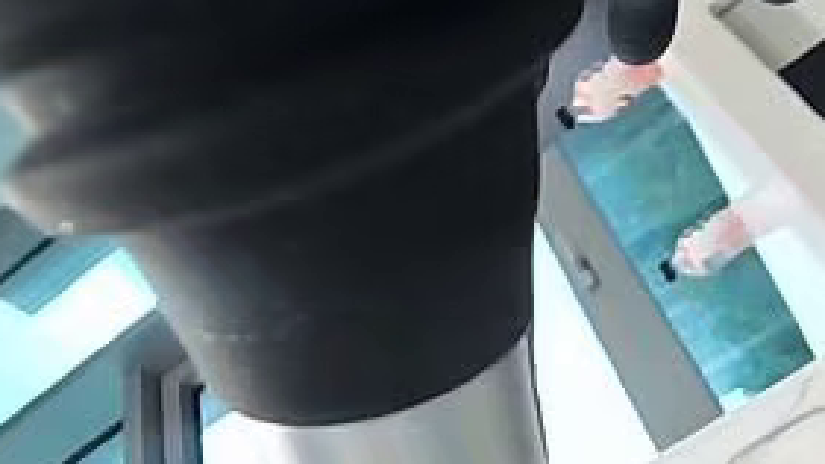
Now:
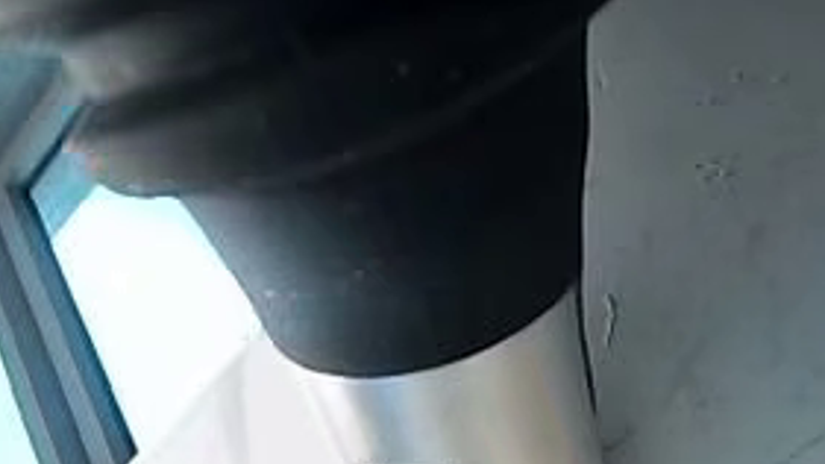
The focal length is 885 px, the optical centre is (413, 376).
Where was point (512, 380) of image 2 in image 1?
moved
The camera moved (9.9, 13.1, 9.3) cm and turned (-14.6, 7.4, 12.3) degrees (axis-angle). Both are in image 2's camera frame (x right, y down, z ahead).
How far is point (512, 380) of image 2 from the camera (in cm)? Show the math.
Match in image 1: it moved, so can't triangulate
Estimated depth ≈ 7.2 cm
